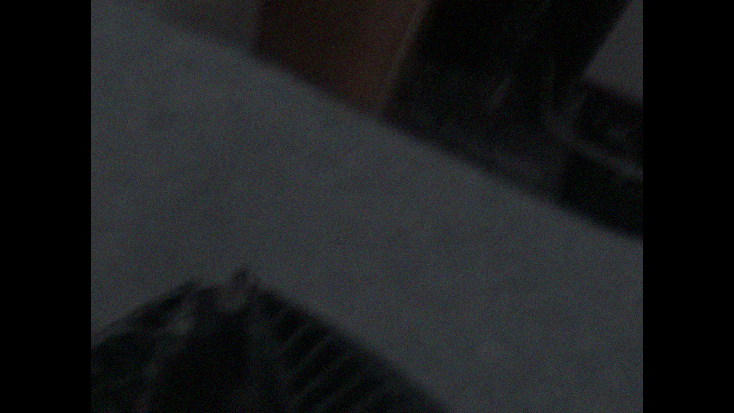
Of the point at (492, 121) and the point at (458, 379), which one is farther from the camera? point at (492, 121)
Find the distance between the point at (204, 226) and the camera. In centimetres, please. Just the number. 40.0
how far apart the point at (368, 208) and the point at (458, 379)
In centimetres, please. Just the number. 9.1
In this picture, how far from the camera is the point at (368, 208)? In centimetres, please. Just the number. 43.0
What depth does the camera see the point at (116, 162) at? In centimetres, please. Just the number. 41.1
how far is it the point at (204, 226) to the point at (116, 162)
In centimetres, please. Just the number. 5.3
